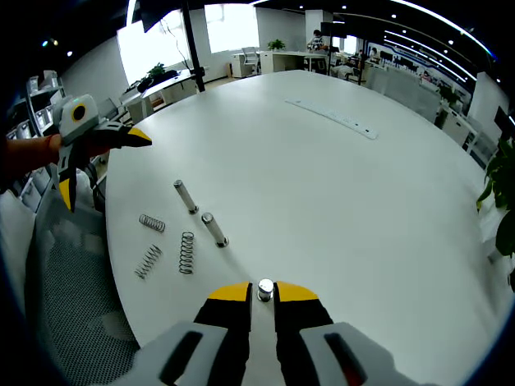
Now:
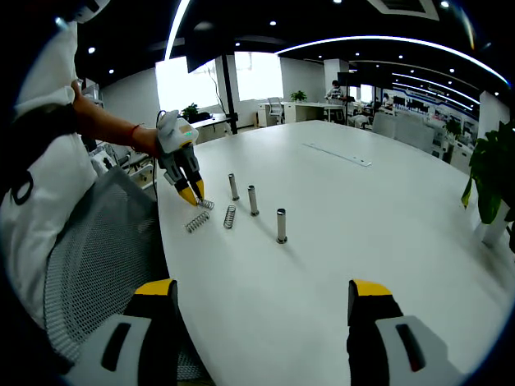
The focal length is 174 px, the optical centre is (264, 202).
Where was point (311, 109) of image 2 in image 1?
[290, 58]
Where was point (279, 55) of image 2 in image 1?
[255, 5]
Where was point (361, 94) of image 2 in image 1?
[344, 45]
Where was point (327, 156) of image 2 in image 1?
[320, 121]
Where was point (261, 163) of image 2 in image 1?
[230, 135]
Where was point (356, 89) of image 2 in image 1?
[339, 40]
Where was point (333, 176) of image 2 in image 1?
[334, 159]
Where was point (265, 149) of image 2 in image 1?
[236, 112]
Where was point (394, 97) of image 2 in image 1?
[381, 52]
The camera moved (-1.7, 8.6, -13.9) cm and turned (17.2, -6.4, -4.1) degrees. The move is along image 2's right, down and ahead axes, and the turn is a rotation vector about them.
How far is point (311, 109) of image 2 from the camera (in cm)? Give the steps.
Match in image 1: (290, 58)
Lens distortion: too large to triangulate
Depth by eye ≈ 374.2 cm
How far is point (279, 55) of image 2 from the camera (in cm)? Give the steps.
Match in image 1: (255, 5)
Lens distortion: too large to triangulate
Depth by eye ≈ 413.6 cm
